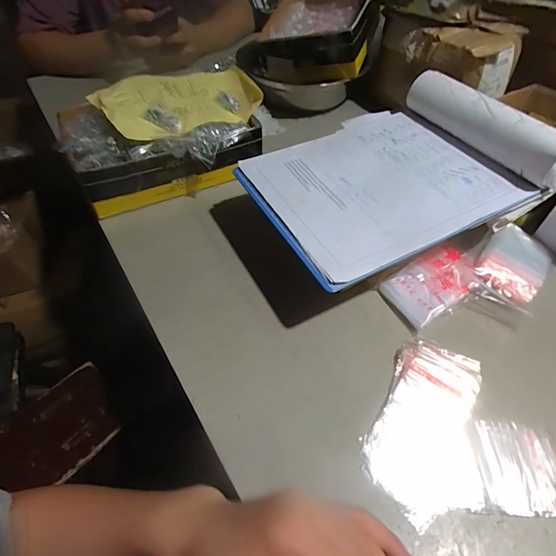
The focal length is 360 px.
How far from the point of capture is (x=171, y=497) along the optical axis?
27.2cm

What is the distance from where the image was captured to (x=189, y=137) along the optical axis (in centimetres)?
47.8

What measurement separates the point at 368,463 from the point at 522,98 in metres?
0.64

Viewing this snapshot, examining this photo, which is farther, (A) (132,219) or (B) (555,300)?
(A) (132,219)

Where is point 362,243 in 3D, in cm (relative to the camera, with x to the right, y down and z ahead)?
(8.2, -3.4, 35.4)

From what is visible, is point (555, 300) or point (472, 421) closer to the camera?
point (472, 421)

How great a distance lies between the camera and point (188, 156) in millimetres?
492

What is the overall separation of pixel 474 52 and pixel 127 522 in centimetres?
69.3

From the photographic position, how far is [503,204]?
0.39 metres

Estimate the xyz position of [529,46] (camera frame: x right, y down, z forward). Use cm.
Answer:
(41.5, -38.2, 59.8)

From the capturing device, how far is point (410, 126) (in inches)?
19.36

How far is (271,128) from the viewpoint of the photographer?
653mm

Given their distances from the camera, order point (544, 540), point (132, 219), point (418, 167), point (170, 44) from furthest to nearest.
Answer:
point (170, 44) > point (132, 219) > point (418, 167) > point (544, 540)

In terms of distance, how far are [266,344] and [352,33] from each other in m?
0.52

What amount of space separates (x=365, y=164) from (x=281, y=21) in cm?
48.0

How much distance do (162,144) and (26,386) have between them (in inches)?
27.78

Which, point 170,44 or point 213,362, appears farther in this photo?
point 170,44

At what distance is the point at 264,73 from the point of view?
69.7 cm

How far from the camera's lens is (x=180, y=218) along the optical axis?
52.0cm

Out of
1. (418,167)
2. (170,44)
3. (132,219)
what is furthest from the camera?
(170,44)

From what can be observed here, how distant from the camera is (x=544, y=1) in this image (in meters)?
0.54

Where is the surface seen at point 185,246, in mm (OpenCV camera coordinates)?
(-121, -42, 475)

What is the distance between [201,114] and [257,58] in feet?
0.84
